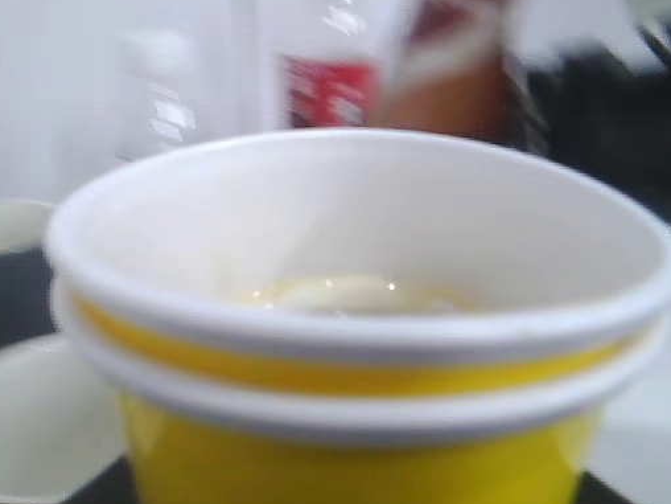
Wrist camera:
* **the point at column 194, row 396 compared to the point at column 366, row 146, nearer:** The point at column 194, row 396
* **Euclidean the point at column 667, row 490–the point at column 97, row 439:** 23.2 centimetres
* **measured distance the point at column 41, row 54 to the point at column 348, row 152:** 40.7 centimetres
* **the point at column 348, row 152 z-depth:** 10.6 centimetres
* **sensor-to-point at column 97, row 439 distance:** 20.6 centimetres
